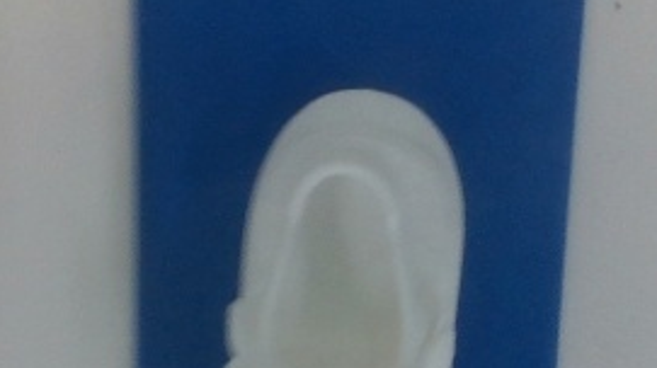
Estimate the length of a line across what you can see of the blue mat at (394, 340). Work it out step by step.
Actual span ≈ 9.5 cm
Opposite edges: (138, 339), (557, 341)
Span in pixels = √((557 − 138)² + (341 − 339)²) = 419 px
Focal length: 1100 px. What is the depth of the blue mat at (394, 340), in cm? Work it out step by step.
Distance = focal length × actual span ÷ span in pixels = 1100 × 9.5 ÷ 419 = 24.9 cm
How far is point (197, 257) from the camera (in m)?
0.25
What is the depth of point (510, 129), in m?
0.23
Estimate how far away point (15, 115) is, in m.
0.25
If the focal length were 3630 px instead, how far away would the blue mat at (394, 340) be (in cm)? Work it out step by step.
Distance = focal length × actual span ÷ span in pixels = 3630 × 9.5 ÷ 419 = 82.3 cm
